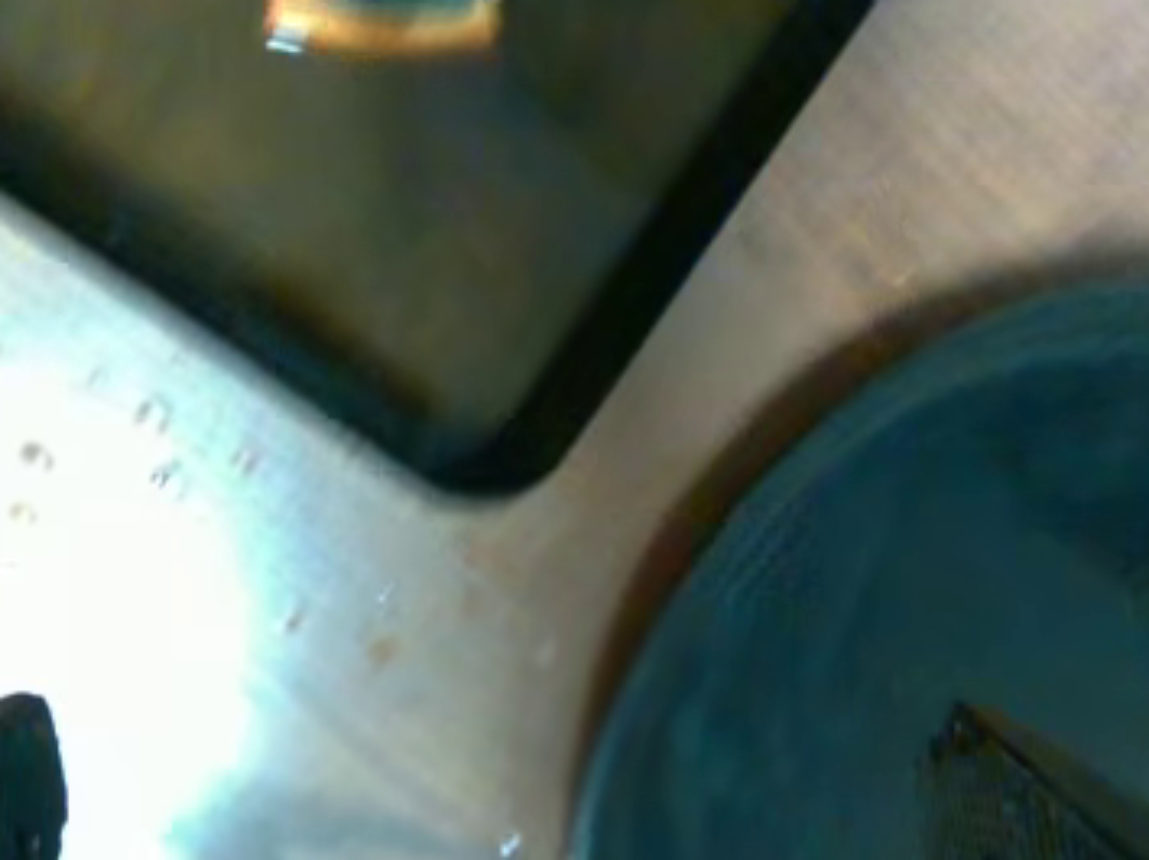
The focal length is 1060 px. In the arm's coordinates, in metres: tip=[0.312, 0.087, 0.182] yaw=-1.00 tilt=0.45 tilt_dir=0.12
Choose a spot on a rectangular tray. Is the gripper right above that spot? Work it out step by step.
Rectangular tray: at (423, 222)
Going straight down, the gripper lands at: (340, 469)
Offset right in the picture: about 0.021 m
Offset up in the picture: about 0.065 m
Picture right, in the arm's axes = (cos(yaw), sin(yaw)) = (cos(-1.00), sin(-1.00)) = (0.540, -0.841)
Picture up, in the arm's axes = (-sin(yaw), cos(yaw)) = (0.841, 0.540)
Move = offset right * picture right + offset up * picture up = 0.021 * (0.540, -0.841) + 0.065 * (0.841, 0.540) = (0.066, 0.017) m
New position = tip + move = (0.312, 0.087) + (0.066, 0.017) = (0.378, 0.104) m
Distance to move = sqrt(0.066^2 + 0.017^2) = 0.068 m
Lined up (within 0.02 m)? 0.068 >= 0.02, so no
